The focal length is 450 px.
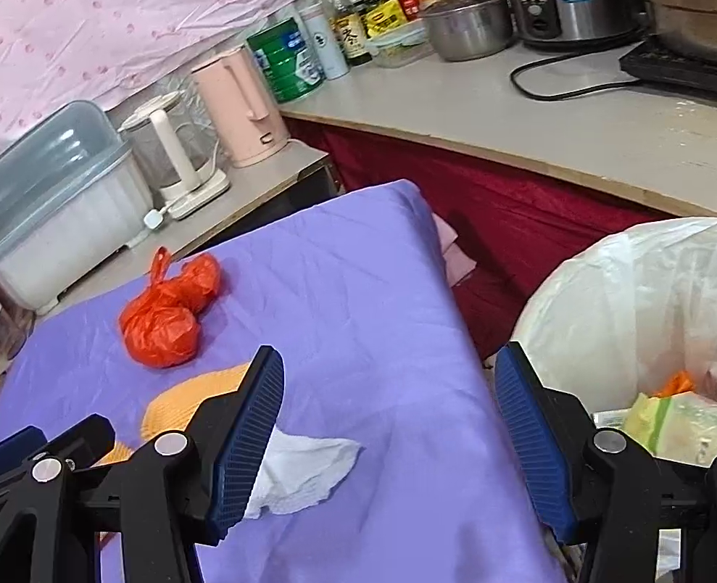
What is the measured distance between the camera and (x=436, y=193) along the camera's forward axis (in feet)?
2.574

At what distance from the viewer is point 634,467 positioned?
0.066 metres

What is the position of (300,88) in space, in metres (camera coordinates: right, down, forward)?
(-0.141, -0.470, 0.968)

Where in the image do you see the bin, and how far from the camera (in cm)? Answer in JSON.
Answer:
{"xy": [662, 293], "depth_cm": 32.4}

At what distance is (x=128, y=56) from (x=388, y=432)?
97.2 centimetres

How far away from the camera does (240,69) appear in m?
0.776

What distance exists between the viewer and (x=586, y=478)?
7.0 centimetres

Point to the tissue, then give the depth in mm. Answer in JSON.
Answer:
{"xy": [306, 471], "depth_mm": 299}

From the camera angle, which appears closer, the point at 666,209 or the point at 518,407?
the point at 518,407

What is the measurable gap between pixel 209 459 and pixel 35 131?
938mm

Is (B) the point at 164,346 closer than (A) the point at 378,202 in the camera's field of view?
Yes

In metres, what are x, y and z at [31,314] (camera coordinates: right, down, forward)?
(-0.710, 0.070, 0.787)

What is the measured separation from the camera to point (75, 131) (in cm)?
72.5

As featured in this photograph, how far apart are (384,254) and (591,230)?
26.5 centimetres

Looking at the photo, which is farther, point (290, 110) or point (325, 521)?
point (290, 110)

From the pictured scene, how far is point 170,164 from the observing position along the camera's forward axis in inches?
32.51

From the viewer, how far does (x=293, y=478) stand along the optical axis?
299 millimetres

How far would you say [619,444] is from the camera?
2.84 inches

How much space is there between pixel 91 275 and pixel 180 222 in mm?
229
